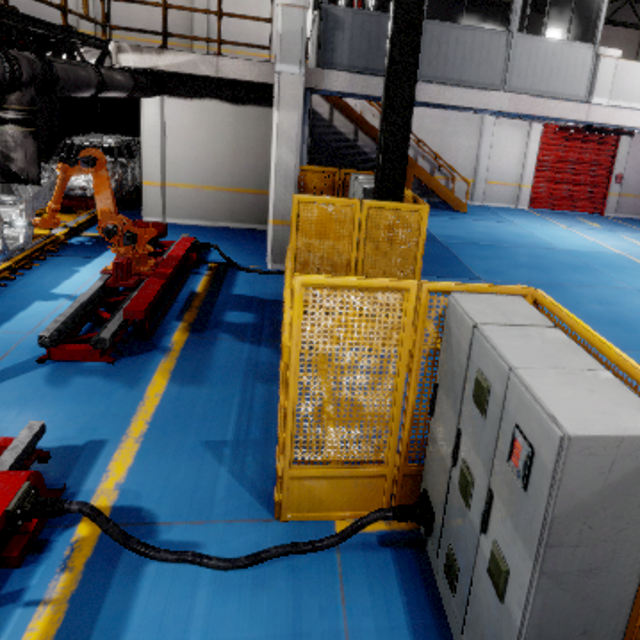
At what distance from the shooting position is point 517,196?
2428 cm

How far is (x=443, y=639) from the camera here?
162 inches

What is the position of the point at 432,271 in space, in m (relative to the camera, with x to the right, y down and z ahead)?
(2.72, -1.17, 13.29)

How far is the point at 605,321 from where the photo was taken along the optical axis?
10.7m

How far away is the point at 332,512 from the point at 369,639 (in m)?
1.25

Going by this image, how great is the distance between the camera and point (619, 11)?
21636 mm

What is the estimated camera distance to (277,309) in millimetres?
10231

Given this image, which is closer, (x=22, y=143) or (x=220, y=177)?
(x=22, y=143)

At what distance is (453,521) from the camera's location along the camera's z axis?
4096 mm

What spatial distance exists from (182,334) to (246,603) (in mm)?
5153

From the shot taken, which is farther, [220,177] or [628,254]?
[628,254]

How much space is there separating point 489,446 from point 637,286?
40.4 feet

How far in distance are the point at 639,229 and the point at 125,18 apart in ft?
70.7

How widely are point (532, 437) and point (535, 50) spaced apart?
36.9ft

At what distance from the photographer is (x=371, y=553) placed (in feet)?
16.0

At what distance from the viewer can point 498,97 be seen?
1167 centimetres

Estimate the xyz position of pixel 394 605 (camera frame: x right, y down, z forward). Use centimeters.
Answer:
(59, 213, 438)

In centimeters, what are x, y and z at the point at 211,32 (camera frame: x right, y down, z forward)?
(-399, -1088, 2170)

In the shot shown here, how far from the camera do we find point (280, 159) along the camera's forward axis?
11697 mm

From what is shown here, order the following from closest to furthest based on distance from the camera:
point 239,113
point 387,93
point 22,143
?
point 22,143, point 387,93, point 239,113

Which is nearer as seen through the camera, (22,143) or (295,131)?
(22,143)

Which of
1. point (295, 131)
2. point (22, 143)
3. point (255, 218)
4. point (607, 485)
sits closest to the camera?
point (607, 485)

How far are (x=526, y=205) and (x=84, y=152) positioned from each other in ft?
64.3
